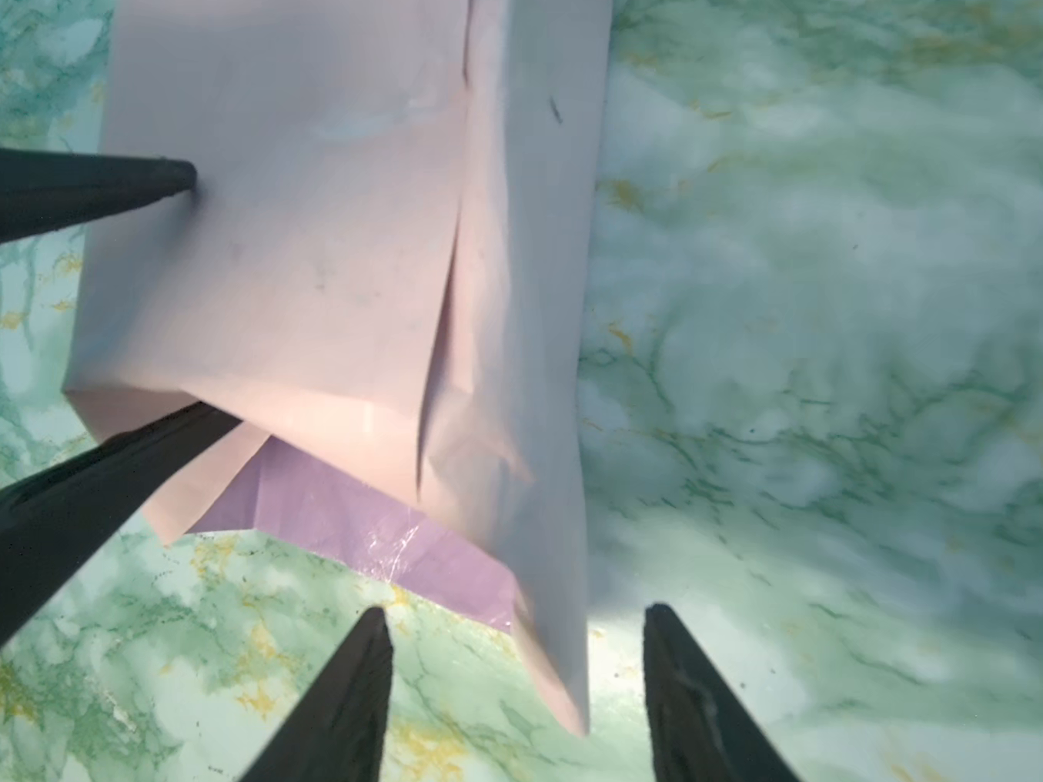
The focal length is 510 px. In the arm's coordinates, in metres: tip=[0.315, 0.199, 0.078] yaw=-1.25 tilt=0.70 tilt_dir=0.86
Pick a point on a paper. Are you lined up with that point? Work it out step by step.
Paper: pixel (357, 51)
Going straight down, the gripper lands at: (600, 542)
Error right in the image ≈ -0.030 m
Error up in the image ≈ 0.108 m
Image right, in the arm's axes = (cos(yaw), sin(yaw)) = (cos(-1.25), sin(-1.25)) = (0.315, -0.949)
Image up, in the arm's axes = (-sin(yaw), cos(yaw)) = (0.949, 0.315)
Move = error right × image right + error up × image up = -0.030 × (0.315, -0.949) + 0.108 × (0.949, 0.315) = (0.093, 0.062) m
New position = tip + move = (0.315, 0.199) + (0.093, 0.062) = (0.408, 0.261) m
Length of the move = √(0.093² + 0.062²) = 0.112 m
Lined up (within 0.02 m)? 0.112 ≥ 0.02, so no
